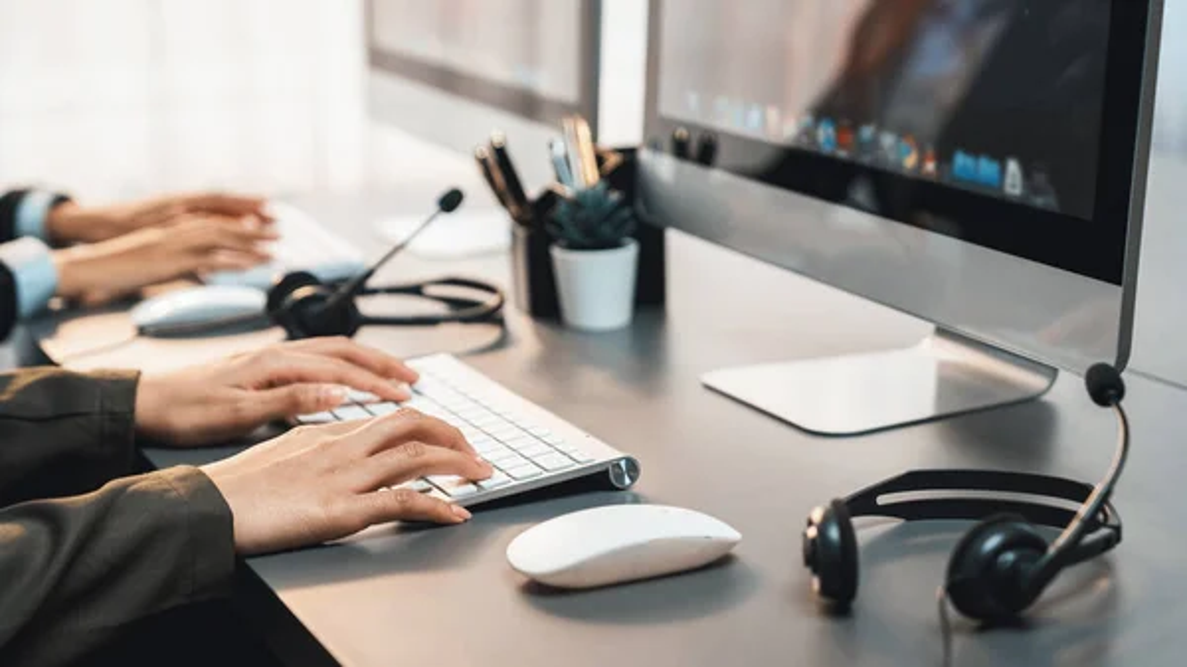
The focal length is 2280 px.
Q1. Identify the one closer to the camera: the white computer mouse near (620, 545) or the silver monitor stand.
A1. the white computer mouse

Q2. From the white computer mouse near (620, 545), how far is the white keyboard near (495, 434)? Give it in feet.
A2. 0.6 feet

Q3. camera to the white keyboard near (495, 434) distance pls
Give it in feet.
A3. 3.9 feet

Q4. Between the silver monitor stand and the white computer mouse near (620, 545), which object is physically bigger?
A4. the silver monitor stand

